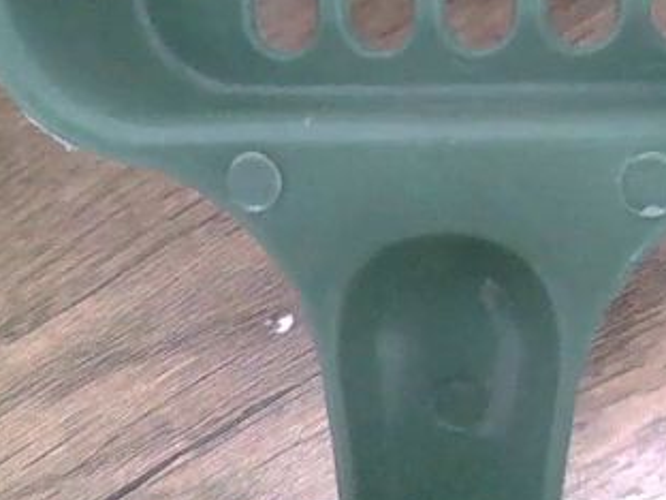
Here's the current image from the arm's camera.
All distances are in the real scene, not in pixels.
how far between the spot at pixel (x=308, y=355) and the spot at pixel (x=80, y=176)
45 mm

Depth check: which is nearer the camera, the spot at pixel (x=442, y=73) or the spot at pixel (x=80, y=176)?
The spot at pixel (x=442, y=73)

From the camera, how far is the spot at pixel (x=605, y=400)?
119 mm

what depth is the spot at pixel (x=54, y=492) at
146 mm

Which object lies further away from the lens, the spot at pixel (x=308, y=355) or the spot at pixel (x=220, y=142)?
The spot at pixel (x=308, y=355)

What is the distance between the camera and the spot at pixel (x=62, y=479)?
146 mm

